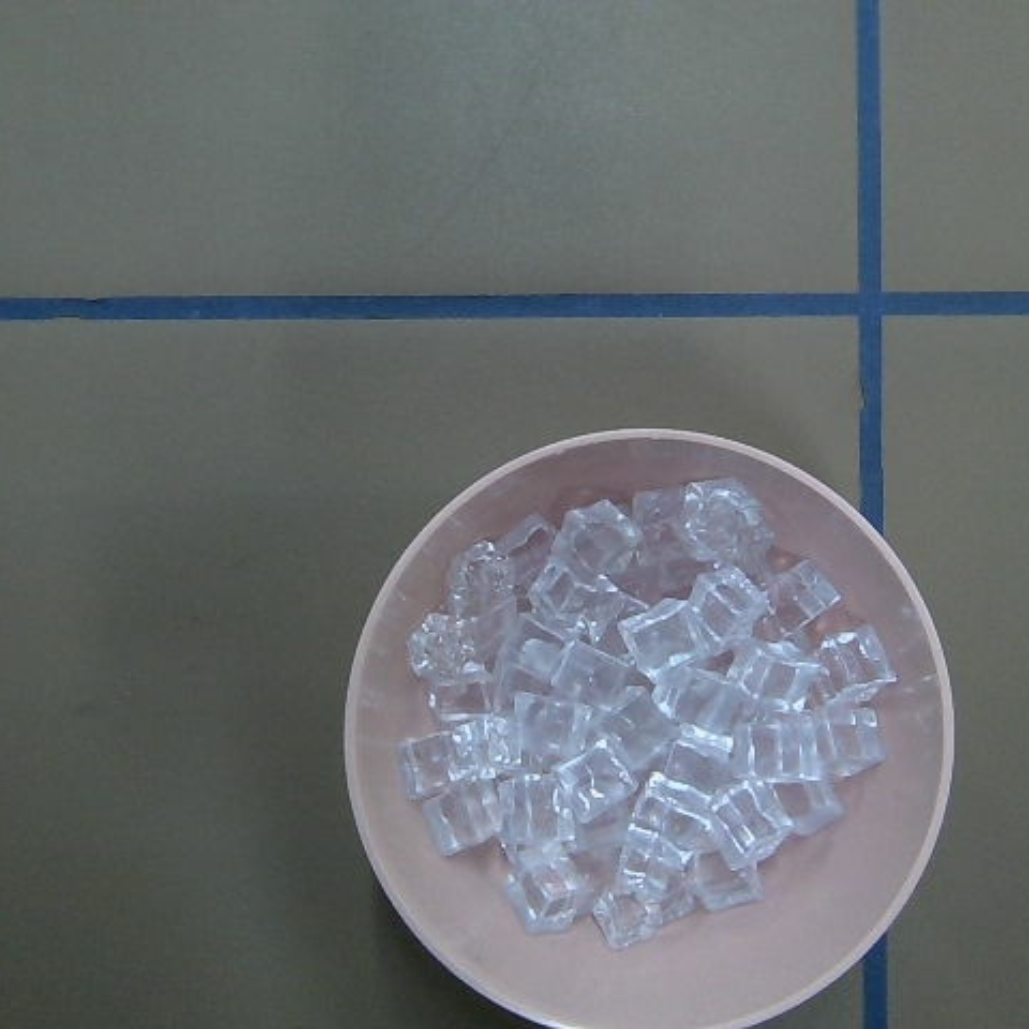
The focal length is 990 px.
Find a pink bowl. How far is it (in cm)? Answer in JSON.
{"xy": [736, 965], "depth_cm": 35.0}
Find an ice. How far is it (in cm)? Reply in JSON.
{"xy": [466, 813], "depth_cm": 37.0}
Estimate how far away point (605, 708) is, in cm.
36.9
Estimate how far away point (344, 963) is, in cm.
41.9
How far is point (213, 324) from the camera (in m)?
0.428
